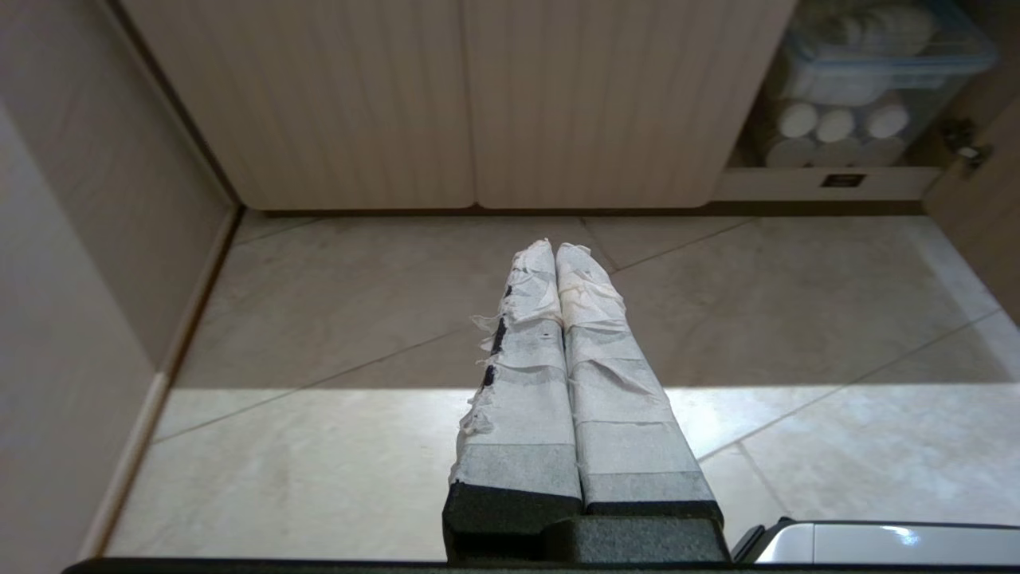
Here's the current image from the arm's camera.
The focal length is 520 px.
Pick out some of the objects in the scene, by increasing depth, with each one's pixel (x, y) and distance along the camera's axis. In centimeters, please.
1. beige wooden cabinet: [113, 233]; 69.9 cm
2. beige wooden cabinet: [320, 104]; 76.0 cm
3. clear plastic storage box: [848, 83]; 79.1 cm
4. beige wooden cabinet: [985, 98]; 82.6 cm
5. white bottle: [888, 116]; 85.8 cm
6. white bottle: [793, 119]; 86.2 cm
7. white bottle: [834, 124]; 87.2 cm
8. white bottle: [844, 152]; 91.2 cm
9. white bottle: [879, 152]; 91.6 cm
10. white bottle: [779, 151]; 91.8 cm

